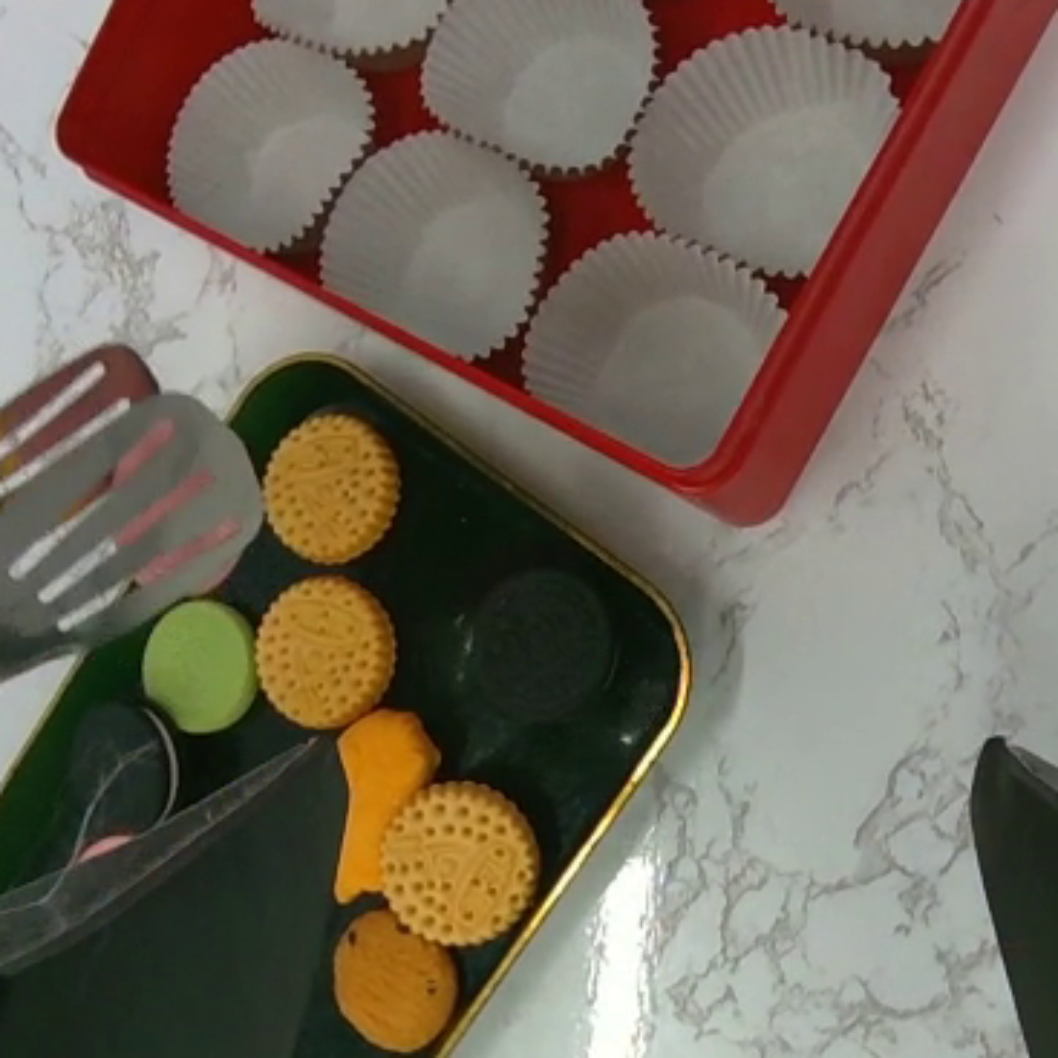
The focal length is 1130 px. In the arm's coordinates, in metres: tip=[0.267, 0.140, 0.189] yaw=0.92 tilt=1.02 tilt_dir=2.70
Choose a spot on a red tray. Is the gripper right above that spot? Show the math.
Red tray: pixel (174, 21)
Going straight down, the gripper lands at: (860, 764)
Offset right in the image ~ -0.205 m
Offset up in the image ~ 0.236 m
Image right, in the arm's axes = (cos(yaw), sin(yaw)) = (cos(0.92), sin(0.92)) = (0.606, 0.796)
Image up, in the arm's axes = (-sin(yaw), cos(yaw)) = (-0.796, 0.606)
Move = offset right * image right + offset up * image up = -0.205 * (0.606, 0.796) + 0.236 * (-0.796, 0.606) = (-0.312, -0.020) m
Goal = tip + move = (0.267, 0.140) + (-0.312, -0.020) = (-0.045, 0.120) m
Length of the move = sqrt((-0.312)**2 + (-0.020)**2) = 0.313 m
Lined up (within 0.02 m)? 0.313 >= 0.02, so no
